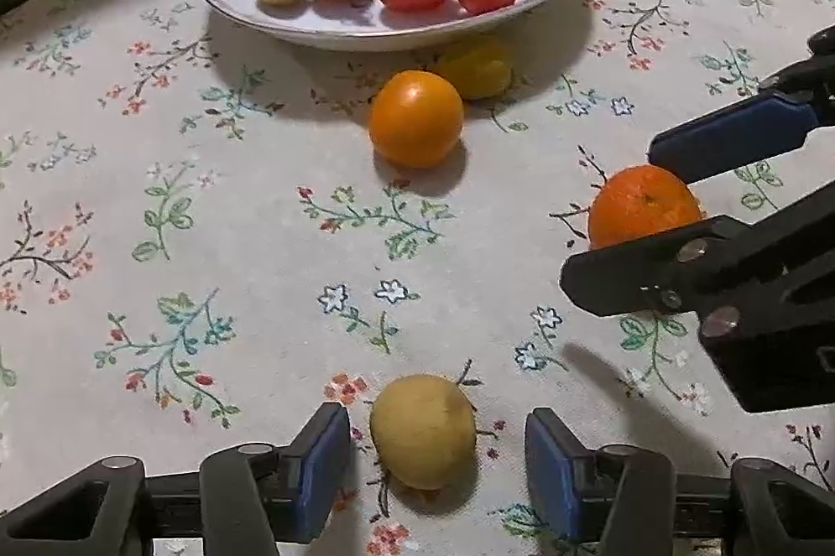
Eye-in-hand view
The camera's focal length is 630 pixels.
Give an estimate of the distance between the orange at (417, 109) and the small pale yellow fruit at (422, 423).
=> In the real scene, the orange at (417, 109) and the small pale yellow fruit at (422, 423) are separated by 10.7 centimeters, point to point.
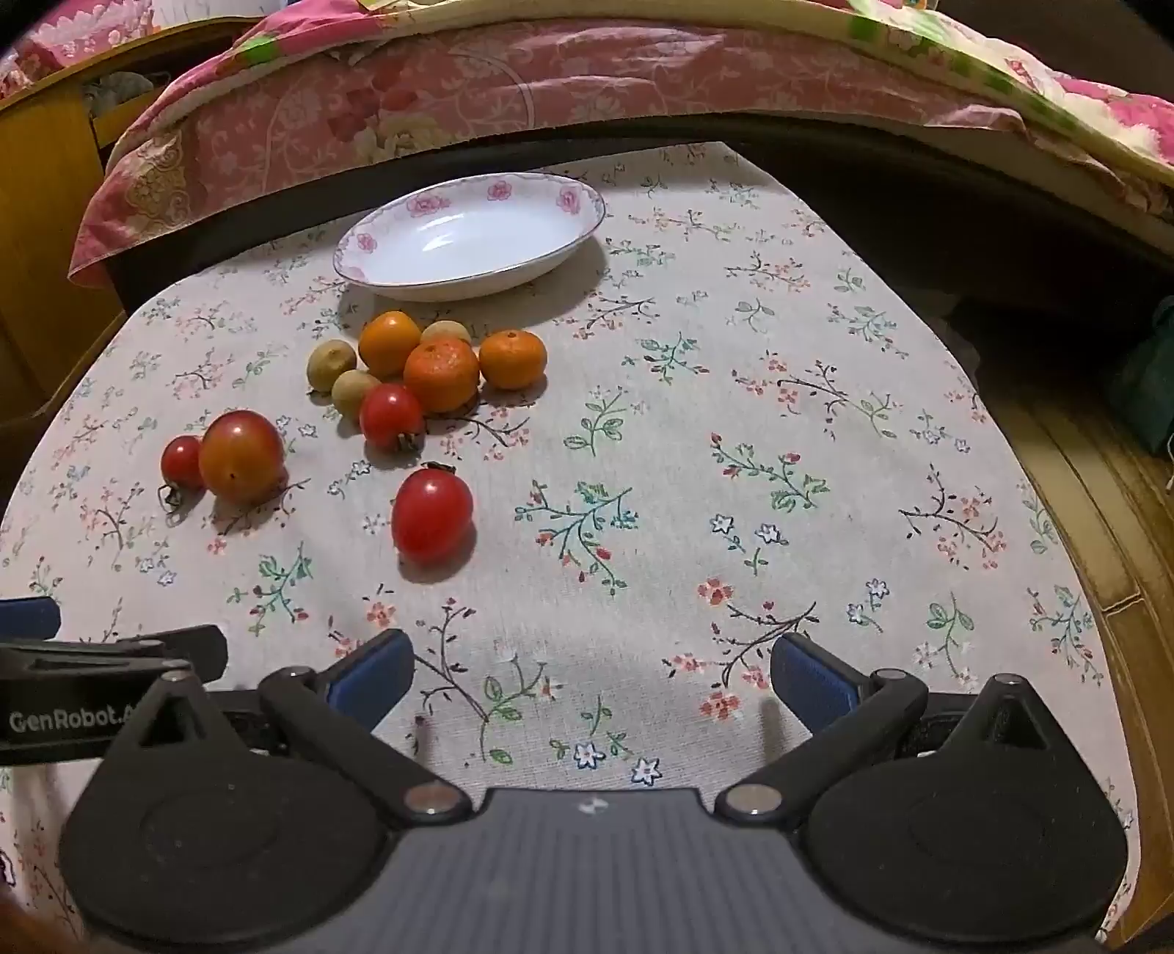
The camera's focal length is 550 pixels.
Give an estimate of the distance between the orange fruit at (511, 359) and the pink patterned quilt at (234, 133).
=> In the real scene, the orange fruit at (511, 359) and the pink patterned quilt at (234, 133) are separated by 41.2 centimeters, point to point.
